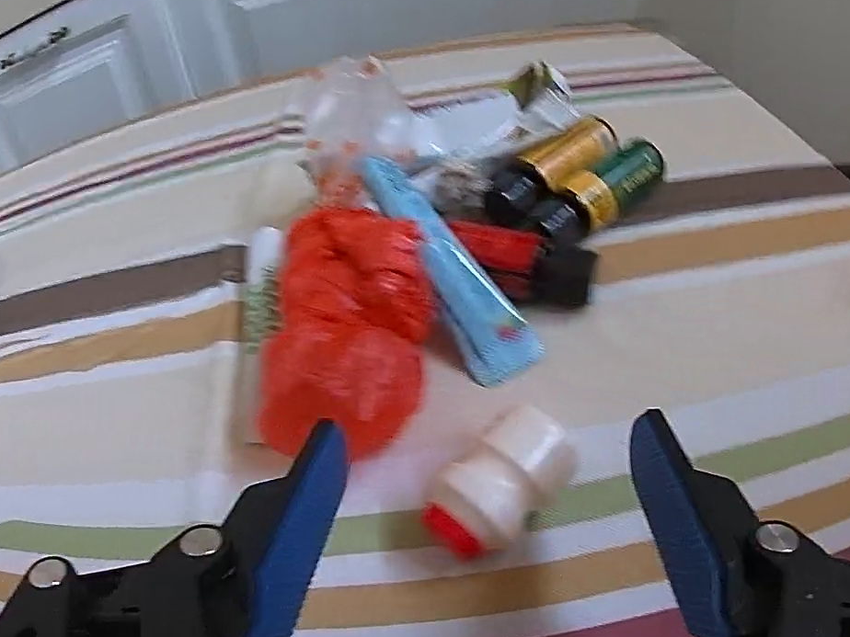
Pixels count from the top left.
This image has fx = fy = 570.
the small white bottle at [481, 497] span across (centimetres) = 2.0
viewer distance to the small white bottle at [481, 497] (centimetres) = 12.3
